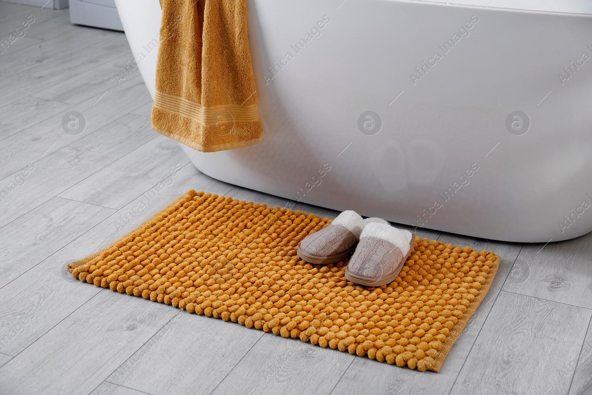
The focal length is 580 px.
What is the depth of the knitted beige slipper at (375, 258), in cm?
131.3
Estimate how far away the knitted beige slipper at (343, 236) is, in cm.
139.3
